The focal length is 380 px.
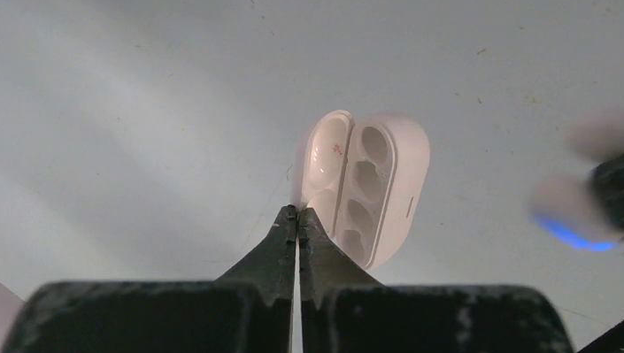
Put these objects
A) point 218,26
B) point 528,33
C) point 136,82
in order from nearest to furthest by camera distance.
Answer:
point 528,33, point 218,26, point 136,82

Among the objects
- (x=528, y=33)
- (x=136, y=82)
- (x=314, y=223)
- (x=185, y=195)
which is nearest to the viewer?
(x=314, y=223)

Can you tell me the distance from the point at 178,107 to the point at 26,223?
0.864ft

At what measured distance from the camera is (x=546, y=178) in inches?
12.26

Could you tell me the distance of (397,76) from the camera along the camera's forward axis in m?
0.310

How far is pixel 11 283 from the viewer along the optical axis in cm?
48.6

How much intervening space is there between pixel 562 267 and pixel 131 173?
41.7 centimetres

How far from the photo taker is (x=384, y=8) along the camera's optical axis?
29.7 cm

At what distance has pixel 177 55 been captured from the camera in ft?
1.127

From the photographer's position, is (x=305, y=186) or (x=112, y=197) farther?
(x=112, y=197)

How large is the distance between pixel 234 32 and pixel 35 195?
311mm

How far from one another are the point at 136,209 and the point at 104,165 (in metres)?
0.057

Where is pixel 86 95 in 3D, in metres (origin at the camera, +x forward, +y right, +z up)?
(0.376, -0.229, 0.082)

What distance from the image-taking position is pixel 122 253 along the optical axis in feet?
1.410

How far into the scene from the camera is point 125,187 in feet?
1.313

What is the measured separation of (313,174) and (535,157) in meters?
0.247

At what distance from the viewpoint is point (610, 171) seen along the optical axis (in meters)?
0.069

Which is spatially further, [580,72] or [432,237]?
[432,237]

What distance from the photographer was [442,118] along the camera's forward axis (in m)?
0.313

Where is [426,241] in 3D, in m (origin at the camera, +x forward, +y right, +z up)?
(0.349, 0.103, -0.058)

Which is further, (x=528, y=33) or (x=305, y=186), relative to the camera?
(x=528, y=33)

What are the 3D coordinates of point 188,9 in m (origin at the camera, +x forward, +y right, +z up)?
(0.328, -0.109, 0.147)

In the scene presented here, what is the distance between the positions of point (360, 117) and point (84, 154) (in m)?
0.295
